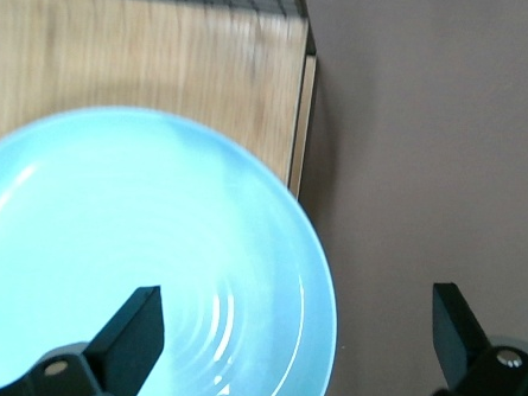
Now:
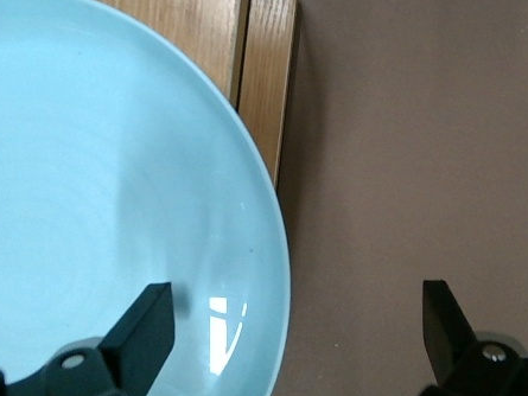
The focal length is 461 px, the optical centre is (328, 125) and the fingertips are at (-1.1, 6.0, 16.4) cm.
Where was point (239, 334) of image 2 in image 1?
[293, 360]
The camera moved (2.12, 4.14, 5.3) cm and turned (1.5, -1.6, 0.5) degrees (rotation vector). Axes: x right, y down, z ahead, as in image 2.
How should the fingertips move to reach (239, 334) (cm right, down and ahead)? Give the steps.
Match in image 1: (293, 360)
Lens distortion: small
Corrected for the turn = (293, 360) rotated by (-1.5, 1.6, -0.5) degrees = (308, 375)
Parallax in x = 308 - 239 = 69 px
Pixels from centre = 308 - 328 = -20 px
Depth = (focal length · move right - pixels from centre · move ahead) / parallax = (461 · 2.12 - (-20) · 5.3) / 69 = (977.32 - (-106)) / 69 = 1083.32 / 69 = 15.7 cm
Right of the camera = (x - centre x) · depth / focal length = (239 - 328) · 15.7 / 461 = -3.0 cm
Down from the camera = (y - centre y) · depth / focal length = (334 - 125) · 15.7 / 461 = 7.1 cm
Offset = (right, down, depth) - fingertips = (-3.0, 7.1, 15.7) - (-1.1, 6.0, 16.4) = (-1.9, 1.1, -0.7) cm
Between the fingers? maybe
